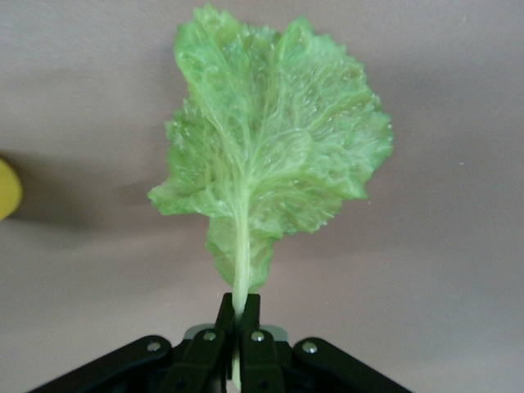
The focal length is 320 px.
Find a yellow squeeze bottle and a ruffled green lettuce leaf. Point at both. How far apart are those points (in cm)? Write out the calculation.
Yellow squeeze bottle: pixel (6, 188), depth ≈ 18.2 cm
Ruffled green lettuce leaf: pixel (270, 164), depth ≈ 16.8 cm
Offset in the image plane ≈ 15.3 cm
Depth offset = 18.2 - 16.8 = 1.4 cm
Distance = sqrt(offset in the image plane^2 + depth offset^2) = sqrt(15.3^2 + 1.4^2) = 15.4 cm
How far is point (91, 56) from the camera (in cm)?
16.8
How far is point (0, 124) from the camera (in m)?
0.180
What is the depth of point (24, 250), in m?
0.215
